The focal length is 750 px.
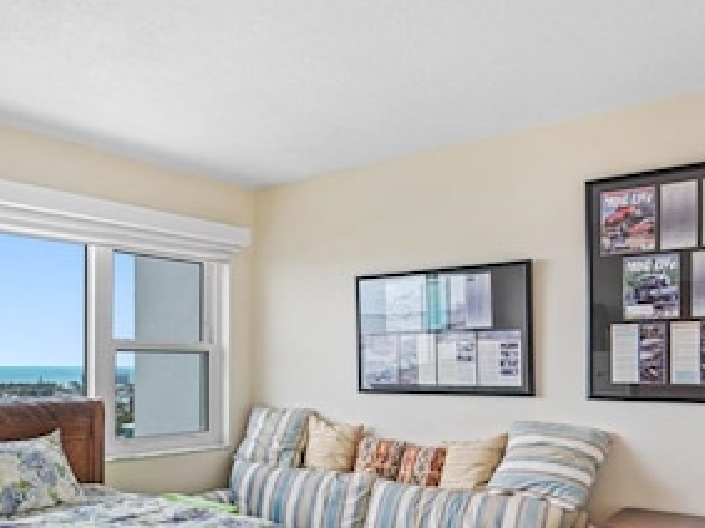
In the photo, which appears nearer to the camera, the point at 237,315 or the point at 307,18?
the point at 307,18

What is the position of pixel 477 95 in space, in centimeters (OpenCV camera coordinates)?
(49, -68, 339)

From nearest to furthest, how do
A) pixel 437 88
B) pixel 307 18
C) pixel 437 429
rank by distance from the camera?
pixel 307 18 → pixel 437 88 → pixel 437 429

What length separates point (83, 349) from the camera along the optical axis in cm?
382

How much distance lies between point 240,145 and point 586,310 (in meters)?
1.84

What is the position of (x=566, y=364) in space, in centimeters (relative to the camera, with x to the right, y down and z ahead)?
(95, 48, 364)

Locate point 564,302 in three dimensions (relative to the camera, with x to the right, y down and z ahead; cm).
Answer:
(94, 20, 368)

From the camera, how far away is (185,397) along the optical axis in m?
4.40

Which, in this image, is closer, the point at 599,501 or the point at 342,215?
the point at 599,501

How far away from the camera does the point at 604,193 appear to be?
3.63 m

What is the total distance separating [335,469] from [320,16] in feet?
7.71

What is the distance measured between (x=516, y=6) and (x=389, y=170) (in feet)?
5.78

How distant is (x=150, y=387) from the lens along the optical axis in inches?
164

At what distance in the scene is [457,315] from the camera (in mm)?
3945

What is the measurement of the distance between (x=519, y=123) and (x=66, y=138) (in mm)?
2171

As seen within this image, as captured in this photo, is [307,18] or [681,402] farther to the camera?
[681,402]

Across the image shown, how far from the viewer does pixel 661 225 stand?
3.47 metres

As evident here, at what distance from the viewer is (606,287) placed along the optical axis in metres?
3.56

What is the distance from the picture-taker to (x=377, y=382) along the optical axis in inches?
164

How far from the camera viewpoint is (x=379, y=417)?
4.15 metres

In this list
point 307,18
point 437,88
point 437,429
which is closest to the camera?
point 307,18

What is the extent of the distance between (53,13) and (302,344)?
8.52 feet

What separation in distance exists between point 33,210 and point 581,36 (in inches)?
94.7
